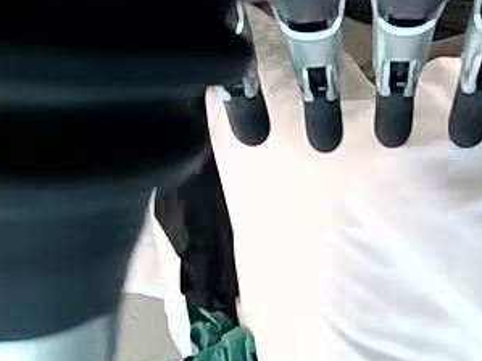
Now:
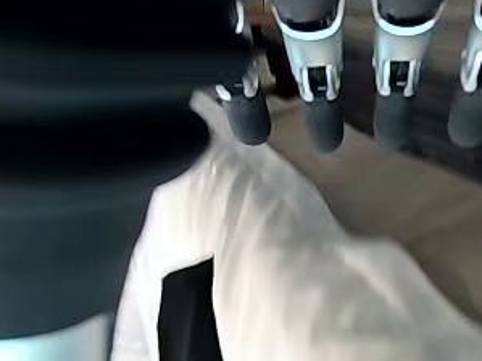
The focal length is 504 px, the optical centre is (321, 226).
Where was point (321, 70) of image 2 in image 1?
on the gripper
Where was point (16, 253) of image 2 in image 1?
on the gripper
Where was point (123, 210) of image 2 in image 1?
on the gripper
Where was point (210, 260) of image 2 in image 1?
hidden
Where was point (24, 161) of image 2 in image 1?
on the gripper
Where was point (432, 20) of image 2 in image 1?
on the gripper
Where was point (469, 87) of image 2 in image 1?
on the gripper
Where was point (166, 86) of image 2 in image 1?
on the gripper
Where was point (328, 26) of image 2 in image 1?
on the gripper
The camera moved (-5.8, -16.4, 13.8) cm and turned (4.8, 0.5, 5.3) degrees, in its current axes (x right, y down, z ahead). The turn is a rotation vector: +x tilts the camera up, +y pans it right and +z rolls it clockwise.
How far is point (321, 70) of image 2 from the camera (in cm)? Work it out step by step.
Same point in image 1: it moves with the camera, so can't triangulate
Depth: about 14.5 cm
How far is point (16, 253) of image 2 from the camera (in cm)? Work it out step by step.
Same point in image 1: it moves with the camera, so can't triangulate
Depth: about 7.0 cm
